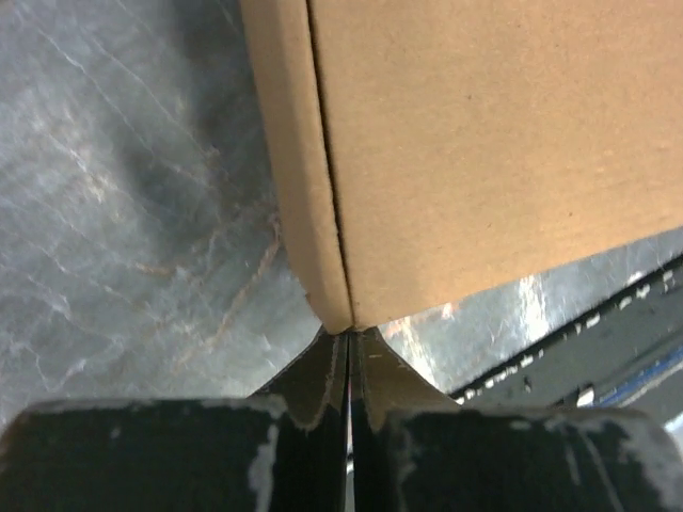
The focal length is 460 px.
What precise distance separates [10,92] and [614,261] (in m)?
0.238

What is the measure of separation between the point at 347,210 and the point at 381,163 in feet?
0.042

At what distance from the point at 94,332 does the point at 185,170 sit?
58 mm

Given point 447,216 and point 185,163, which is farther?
point 185,163

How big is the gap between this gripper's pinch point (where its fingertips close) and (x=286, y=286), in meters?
0.026

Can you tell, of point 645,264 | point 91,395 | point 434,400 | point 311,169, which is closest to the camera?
point 434,400

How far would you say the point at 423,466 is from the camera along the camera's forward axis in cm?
3.0

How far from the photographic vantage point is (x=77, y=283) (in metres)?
0.138

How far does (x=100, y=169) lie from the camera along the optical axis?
0.423 feet

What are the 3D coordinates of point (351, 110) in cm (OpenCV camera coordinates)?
(0.2, -3.1, 9.7)

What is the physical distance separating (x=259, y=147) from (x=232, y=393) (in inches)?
3.51

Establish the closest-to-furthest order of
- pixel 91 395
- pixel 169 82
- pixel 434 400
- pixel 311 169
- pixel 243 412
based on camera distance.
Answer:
1. pixel 243 412
2. pixel 434 400
3. pixel 311 169
4. pixel 169 82
5. pixel 91 395

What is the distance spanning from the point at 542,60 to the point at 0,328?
0.538 feet

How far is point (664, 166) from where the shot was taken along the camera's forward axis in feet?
0.430

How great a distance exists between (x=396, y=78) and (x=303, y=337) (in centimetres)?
10.3

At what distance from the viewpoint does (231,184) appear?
14.2 centimetres

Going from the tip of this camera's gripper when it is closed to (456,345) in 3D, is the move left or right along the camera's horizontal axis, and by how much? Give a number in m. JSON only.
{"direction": "right", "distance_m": 0.047}

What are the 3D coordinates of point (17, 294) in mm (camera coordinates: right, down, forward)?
(-92, 11, 133)

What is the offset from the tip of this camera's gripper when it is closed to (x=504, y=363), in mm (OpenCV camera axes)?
(74, 32, 66)

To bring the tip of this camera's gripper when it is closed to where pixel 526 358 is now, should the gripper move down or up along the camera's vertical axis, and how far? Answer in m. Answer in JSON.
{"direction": "down", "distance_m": 0.031}

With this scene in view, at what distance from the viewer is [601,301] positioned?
223 millimetres

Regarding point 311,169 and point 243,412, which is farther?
point 311,169

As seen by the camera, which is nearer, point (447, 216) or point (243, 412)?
point (243, 412)

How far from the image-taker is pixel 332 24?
0.303 ft

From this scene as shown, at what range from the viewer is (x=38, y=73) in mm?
117

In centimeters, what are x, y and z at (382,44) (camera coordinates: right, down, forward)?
(0.9, -4.4, 9.6)

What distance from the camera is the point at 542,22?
0.107 metres
